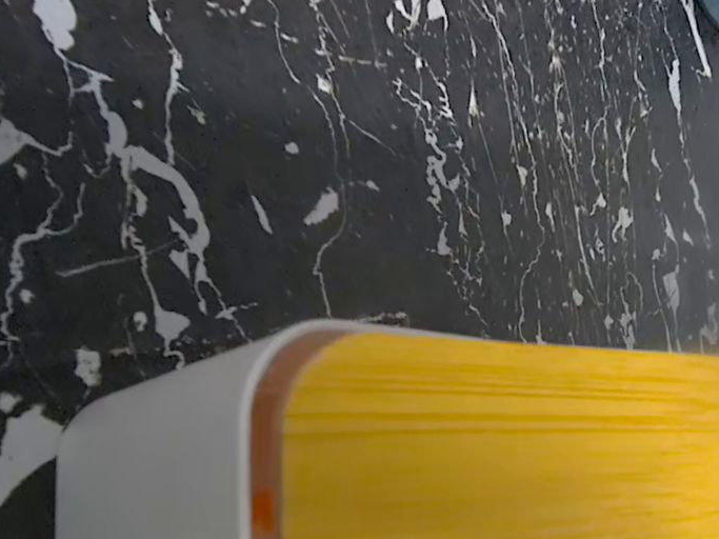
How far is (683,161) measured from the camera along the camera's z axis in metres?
0.355

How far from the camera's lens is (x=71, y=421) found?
17.1cm

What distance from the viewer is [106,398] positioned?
0.531 ft

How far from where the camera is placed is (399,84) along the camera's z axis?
247 mm

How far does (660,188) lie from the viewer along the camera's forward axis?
0.338 metres

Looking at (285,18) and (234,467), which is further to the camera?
(285,18)

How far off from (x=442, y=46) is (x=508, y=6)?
46 mm

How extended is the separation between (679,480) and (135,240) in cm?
13.6

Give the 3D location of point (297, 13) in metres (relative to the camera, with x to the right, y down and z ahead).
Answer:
(-0.015, -0.068, 0.229)

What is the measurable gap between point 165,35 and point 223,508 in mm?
139

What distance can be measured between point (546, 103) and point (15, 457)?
8.70 inches

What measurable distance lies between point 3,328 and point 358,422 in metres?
0.103

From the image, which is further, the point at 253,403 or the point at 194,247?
the point at 194,247

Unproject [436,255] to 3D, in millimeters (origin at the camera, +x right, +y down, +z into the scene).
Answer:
(27, -4, 242)

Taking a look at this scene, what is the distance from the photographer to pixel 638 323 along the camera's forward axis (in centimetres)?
30.6

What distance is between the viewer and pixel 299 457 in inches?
3.58

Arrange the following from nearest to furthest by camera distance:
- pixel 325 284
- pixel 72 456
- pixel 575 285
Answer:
pixel 72 456 → pixel 325 284 → pixel 575 285

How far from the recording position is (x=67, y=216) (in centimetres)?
18.1

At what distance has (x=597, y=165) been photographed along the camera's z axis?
308 mm

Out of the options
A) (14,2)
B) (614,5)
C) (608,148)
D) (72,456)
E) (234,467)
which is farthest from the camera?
(614,5)

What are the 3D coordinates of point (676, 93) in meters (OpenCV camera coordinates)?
(0.169, -0.089, 0.363)

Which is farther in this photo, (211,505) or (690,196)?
(690,196)
